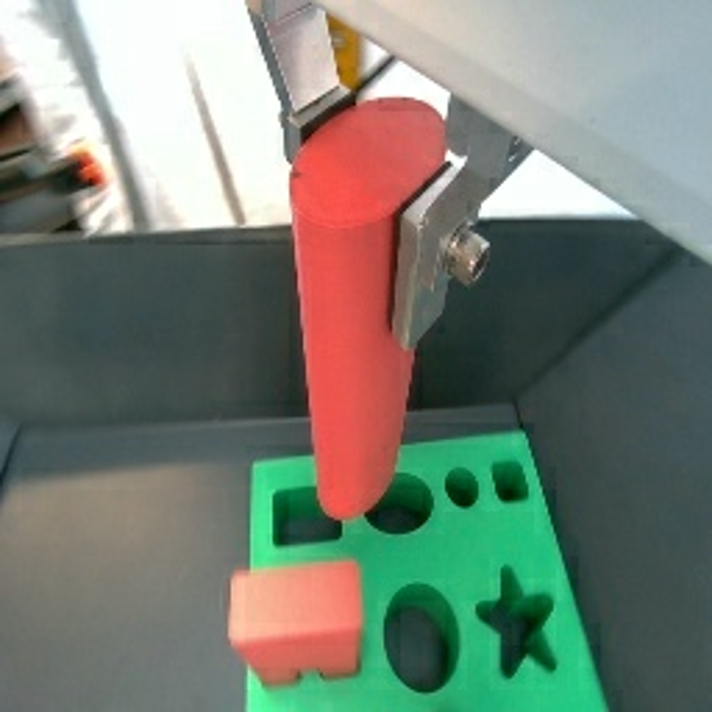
(1) Give me the range from the camera to the green board at (529, 535). Roughly is fine.
Solution: 33 centimetres
(2) Give me the range from the camera to the point at (438, 591). Roughly is fine.
Solution: 31 centimetres
(3) Give me the range from the camera to the red arch block at (290, 618). Roughly is fine.
Solution: 21 centimetres
